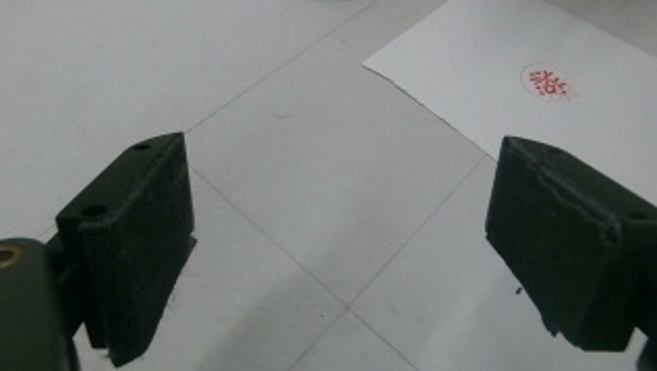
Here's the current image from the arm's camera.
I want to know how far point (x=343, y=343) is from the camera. It's about 13.5 centimeters away.
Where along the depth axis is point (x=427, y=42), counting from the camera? Depth: 21.6 centimeters.
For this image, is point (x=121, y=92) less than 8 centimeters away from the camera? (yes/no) No
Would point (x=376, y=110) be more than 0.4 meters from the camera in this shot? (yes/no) No
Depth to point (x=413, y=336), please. I'd estimate 13.8 centimeters.
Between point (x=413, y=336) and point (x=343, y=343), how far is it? About 2.2 centimeters, straight-line.
